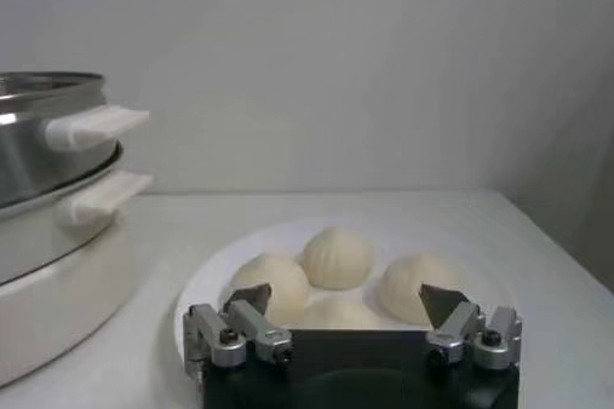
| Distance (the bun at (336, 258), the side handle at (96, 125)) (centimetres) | 24.0 |
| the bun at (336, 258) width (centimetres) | 7.5 |
